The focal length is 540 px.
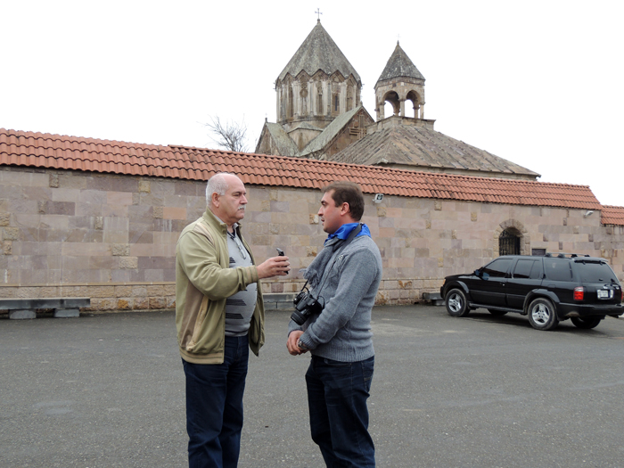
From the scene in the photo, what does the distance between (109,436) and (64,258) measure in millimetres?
8909

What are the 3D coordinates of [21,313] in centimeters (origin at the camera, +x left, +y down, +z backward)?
(611, 167, -1138)

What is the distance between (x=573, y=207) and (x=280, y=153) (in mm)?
34868

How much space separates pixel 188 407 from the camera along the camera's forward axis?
327cm

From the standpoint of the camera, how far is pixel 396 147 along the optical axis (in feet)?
104

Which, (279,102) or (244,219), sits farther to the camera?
(279,102)

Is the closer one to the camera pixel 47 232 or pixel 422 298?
pixel 47 232

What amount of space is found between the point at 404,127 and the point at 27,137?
93.5 feet

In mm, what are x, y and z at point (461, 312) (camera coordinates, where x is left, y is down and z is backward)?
(-3843, 2019, -13898)

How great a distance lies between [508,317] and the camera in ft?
46.4

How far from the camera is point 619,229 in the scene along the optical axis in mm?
20484

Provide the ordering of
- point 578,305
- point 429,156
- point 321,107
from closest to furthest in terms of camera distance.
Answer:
point 578,305
point 429,156
point 321,107

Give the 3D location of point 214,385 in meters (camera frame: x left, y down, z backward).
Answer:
(0.59, 0.92, -3.27)

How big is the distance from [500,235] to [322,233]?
658 centimetres

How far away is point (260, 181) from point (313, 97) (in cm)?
4076

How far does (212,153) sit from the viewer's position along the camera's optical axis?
14.6m

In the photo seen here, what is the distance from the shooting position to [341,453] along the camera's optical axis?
3164mm

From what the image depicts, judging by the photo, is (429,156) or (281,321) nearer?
(281,321)

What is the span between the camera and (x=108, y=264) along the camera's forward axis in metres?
12.8

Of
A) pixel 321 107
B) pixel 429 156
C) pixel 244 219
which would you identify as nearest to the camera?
pixel 244 219

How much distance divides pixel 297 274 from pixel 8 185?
23.9ft

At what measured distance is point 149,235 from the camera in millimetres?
13234

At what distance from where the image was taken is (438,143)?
116 feet
